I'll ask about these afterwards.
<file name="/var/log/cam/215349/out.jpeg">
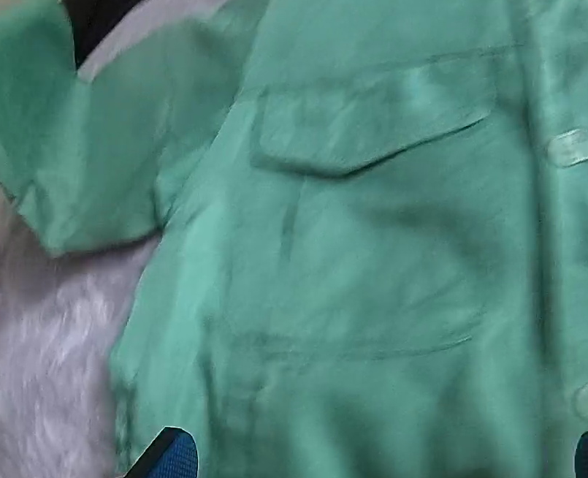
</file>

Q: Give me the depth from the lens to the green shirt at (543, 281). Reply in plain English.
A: Maybe 5.8 in.
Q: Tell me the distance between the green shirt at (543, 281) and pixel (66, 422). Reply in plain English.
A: About 12.1 in.
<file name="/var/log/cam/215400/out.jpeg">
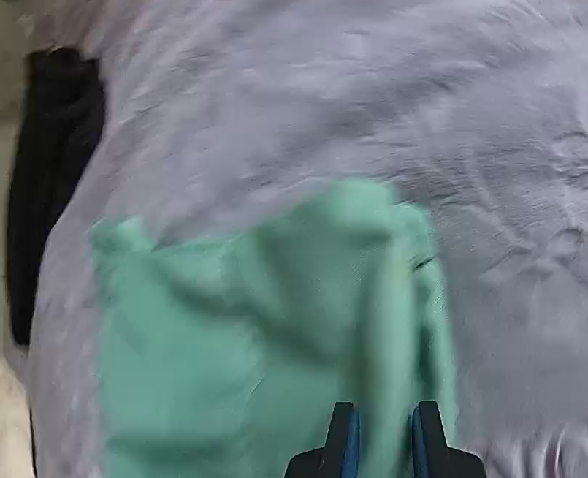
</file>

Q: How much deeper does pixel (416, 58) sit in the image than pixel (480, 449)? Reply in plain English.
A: About 2.1 in.
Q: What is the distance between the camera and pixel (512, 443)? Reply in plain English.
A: 4.5 in from the camera.
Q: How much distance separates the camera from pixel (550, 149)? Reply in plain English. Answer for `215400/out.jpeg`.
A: Roughly 5.0 in.
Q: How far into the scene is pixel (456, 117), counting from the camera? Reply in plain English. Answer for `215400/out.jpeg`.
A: Depth: 6.2 in.
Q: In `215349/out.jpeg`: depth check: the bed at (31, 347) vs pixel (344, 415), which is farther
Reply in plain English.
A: My answer is the bed at (31, 347).
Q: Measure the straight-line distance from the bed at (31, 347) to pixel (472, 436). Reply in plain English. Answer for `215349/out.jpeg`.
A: Roughly 13.8 in in a straight line.
